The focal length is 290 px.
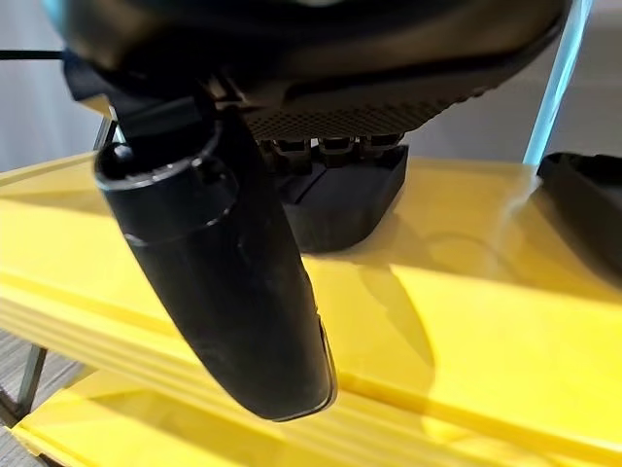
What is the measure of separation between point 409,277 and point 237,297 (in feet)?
0.490

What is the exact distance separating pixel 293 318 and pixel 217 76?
0.177 feet

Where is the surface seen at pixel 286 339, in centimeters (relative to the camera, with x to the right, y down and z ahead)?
(-0.6, 2.4, 7.2)

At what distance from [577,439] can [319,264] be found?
0.485 ft

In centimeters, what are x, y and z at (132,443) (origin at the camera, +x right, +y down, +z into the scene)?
(-31.2, 35.3, 51.4)

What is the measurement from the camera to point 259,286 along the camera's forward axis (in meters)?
0.066

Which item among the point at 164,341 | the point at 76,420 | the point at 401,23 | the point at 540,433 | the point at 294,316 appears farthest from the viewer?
the point at 76,420

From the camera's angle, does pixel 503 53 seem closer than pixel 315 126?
Yes

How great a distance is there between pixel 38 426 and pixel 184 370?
0.678m

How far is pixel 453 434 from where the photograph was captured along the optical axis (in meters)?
0.112

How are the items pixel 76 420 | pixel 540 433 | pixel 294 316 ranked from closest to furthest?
pixel 294 316 < pixel 540 433 < pixel 76 420

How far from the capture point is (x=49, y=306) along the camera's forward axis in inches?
7.03

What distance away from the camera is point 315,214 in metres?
0.194

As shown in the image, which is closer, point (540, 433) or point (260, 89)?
point (260, 89)

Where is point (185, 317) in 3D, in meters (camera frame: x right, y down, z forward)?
(-0.027, 0.016, 0.065)

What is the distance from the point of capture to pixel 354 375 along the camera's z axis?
130mm

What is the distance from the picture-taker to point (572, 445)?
0.339 ft

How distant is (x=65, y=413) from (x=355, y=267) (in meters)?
0.710

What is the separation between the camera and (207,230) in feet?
0.187

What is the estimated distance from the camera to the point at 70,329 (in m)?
0.171

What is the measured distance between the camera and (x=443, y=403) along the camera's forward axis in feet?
0.385

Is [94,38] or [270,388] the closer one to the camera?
[94,38]
